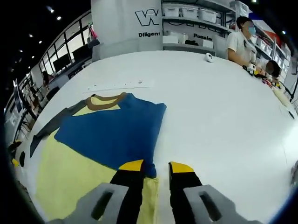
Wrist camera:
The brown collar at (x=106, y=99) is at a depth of 25.6 cm.
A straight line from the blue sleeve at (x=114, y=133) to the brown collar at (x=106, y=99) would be 13.3 cm long.
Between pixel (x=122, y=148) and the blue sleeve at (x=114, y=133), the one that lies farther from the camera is the blue sleeve at (x=114, y=133).
